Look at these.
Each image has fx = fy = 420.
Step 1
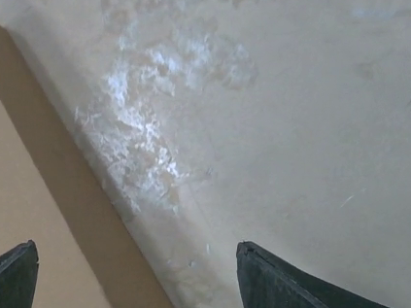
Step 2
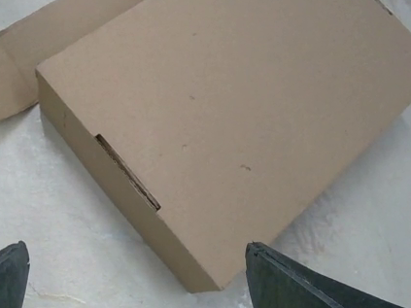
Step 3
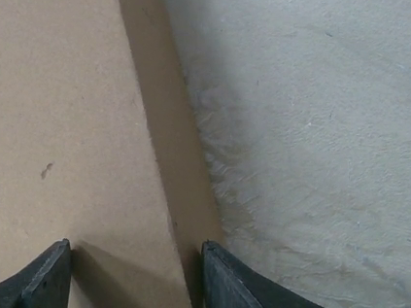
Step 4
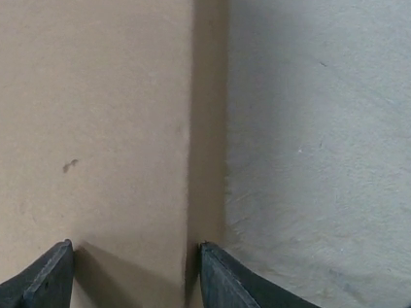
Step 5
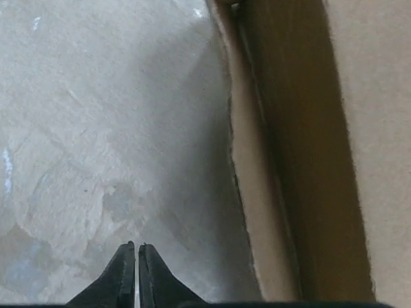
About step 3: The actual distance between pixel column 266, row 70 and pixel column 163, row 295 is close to 0.110 meters.
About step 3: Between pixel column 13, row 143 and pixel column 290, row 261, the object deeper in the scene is pixel column 290, row 261.
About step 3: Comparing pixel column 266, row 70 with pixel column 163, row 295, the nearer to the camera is pixel column 163, row 295.
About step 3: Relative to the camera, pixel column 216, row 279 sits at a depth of 0.117 meters.
